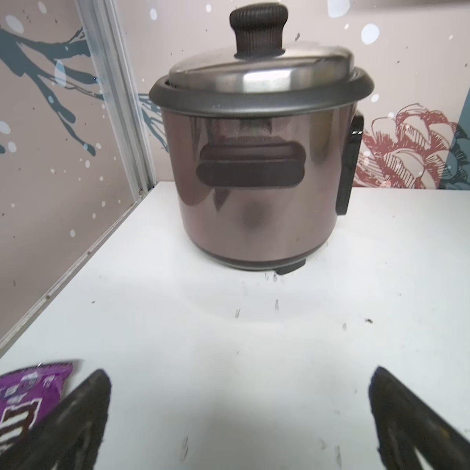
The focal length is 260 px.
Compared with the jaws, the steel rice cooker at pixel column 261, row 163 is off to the right.
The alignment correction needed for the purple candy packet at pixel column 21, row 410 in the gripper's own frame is 0.148 meters left and 0.098 meters down.
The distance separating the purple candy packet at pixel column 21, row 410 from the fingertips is 0.183 meters.
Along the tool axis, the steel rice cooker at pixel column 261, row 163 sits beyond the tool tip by 0.119 meters.
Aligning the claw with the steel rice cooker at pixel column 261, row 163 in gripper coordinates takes 0.017 meters right and 0.044 meters up.
